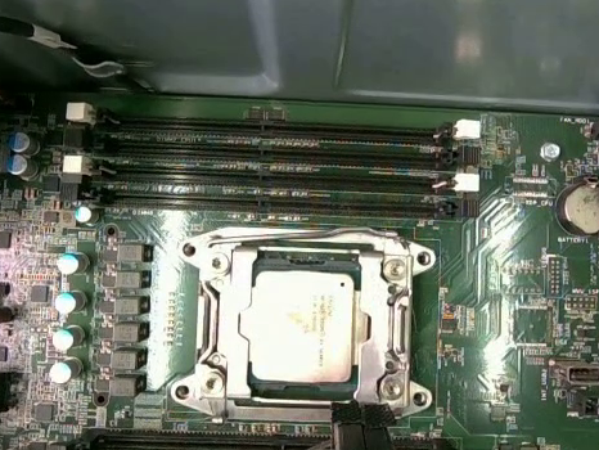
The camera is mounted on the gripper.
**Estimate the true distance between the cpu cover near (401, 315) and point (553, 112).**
107mm.

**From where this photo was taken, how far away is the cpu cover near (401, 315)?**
195mm.

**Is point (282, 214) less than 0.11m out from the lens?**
No.

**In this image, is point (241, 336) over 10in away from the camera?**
No.

